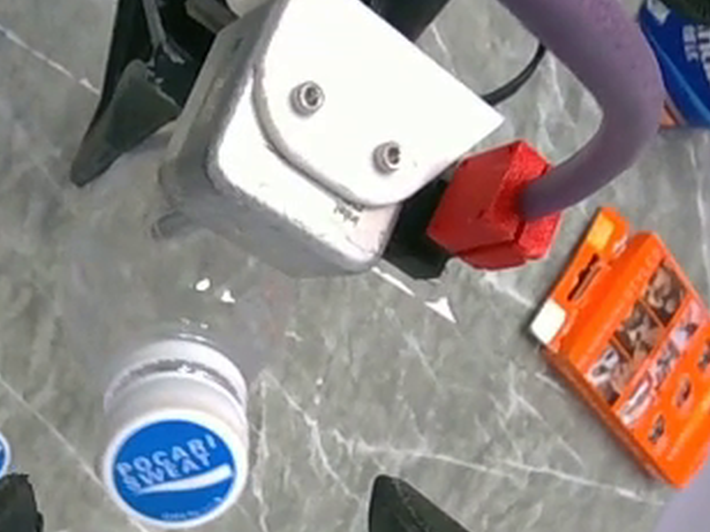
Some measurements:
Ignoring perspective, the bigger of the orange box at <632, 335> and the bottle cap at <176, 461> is the orange box.
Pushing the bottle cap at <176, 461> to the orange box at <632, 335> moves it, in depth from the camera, farther
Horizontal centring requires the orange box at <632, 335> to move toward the left.
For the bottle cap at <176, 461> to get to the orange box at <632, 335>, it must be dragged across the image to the right.
